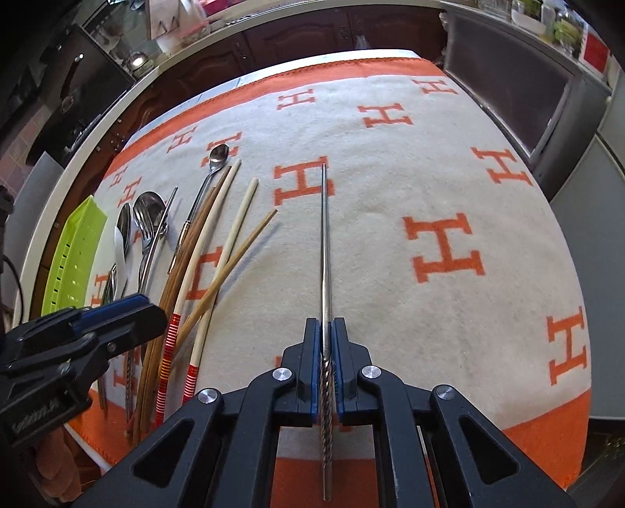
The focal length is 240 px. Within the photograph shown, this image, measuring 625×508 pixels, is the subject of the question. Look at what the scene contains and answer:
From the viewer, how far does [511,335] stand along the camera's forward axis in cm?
10.5

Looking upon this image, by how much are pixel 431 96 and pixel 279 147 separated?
18.3 cm

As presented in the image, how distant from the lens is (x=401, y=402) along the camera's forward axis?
65mm

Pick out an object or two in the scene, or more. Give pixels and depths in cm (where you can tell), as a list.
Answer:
- orange-and-cream towel (430, 176): 15.7 cm
- lime green tray (74, 254)
- metal chopstick (324, 234): 15.2 cm

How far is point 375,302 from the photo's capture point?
13.1cm

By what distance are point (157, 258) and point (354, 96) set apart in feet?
0.866

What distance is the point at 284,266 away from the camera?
0.151 m

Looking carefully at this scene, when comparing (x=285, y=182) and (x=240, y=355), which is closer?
(x=240, y=355)

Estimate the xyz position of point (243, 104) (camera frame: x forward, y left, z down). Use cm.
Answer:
(26.0, 10.9, -22.5)

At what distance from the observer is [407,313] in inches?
4.91

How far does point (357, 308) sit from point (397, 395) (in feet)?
0.219

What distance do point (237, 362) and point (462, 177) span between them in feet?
0.672

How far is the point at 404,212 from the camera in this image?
0.149 meters

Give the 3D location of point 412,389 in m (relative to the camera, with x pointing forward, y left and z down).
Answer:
(0.076, -0.032, 0.044)

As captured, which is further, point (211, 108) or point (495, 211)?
point (211, 108)

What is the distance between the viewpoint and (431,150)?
0.545 feet

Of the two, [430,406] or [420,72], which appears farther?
[420,72]

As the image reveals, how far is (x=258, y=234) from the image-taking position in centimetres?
15.7
